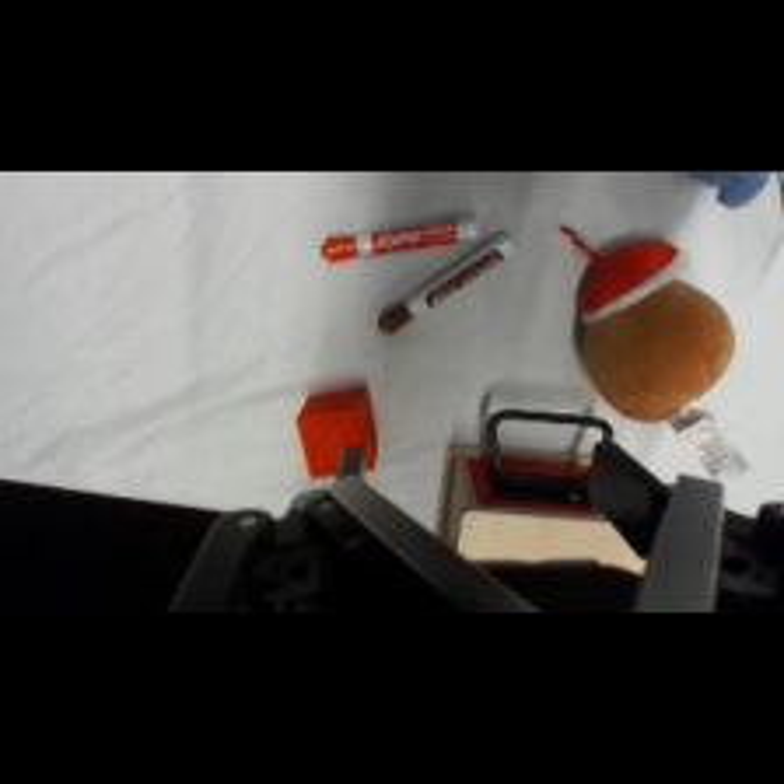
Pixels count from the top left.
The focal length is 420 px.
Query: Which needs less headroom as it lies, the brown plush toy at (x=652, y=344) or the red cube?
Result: the red cube
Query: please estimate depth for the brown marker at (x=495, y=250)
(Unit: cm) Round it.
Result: 33cm
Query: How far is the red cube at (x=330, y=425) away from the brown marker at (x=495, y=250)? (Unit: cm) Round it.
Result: 19cm
